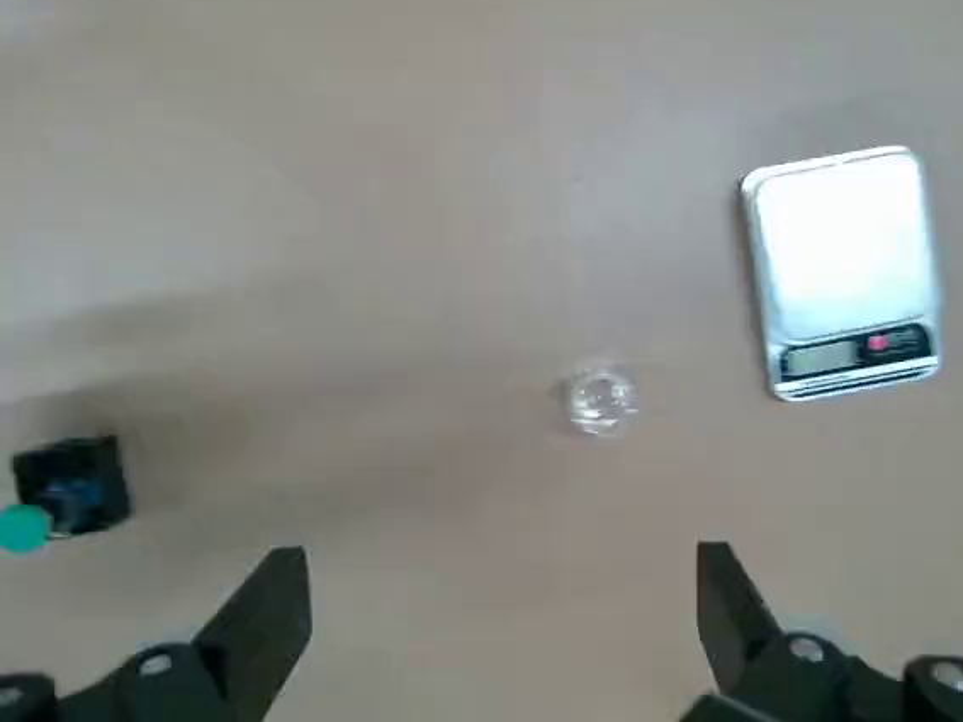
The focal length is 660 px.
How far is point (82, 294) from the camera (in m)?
0.57
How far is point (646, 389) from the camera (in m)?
0.58
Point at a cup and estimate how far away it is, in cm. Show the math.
Location: (600, 400)
Edge pixels: (566, 401), (636, 401)
Span in pixels = 636 - 566 = 70 px
Physical span ≈ 6.2 cm
Distance from the camera = focal length · physical span / span in pixels = 660 · 6.2 / 70 = 58.5 cm
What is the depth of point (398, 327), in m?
0.58
